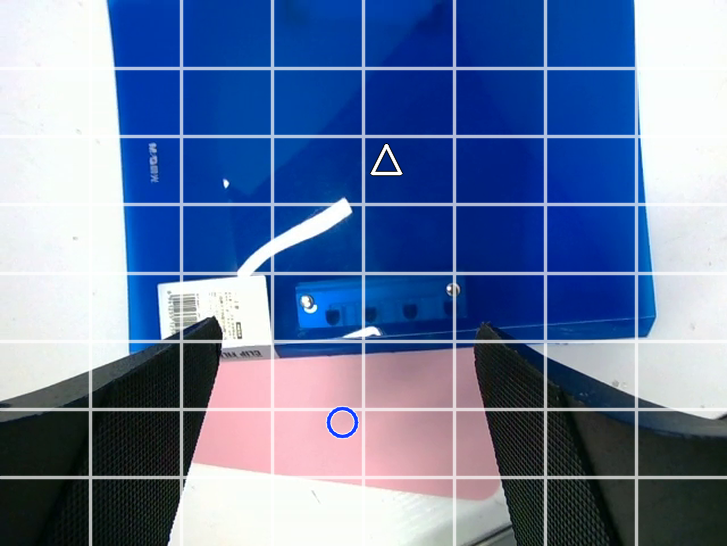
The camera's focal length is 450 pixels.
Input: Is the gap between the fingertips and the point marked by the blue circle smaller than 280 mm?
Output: Yes
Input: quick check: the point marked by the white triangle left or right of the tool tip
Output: right
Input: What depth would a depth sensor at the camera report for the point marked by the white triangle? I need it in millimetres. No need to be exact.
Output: 264
